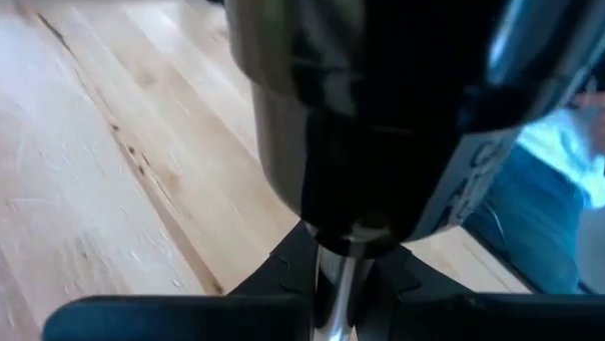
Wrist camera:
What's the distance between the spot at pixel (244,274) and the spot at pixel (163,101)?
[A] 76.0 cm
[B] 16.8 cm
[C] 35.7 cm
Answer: B
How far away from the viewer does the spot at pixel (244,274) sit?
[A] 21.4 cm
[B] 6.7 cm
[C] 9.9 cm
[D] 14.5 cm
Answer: A
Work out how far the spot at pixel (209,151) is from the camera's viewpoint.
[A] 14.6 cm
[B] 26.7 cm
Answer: B
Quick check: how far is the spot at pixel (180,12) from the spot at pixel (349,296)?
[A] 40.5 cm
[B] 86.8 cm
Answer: A
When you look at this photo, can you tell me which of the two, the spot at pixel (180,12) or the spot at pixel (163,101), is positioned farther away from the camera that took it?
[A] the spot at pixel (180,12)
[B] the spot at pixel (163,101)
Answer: A
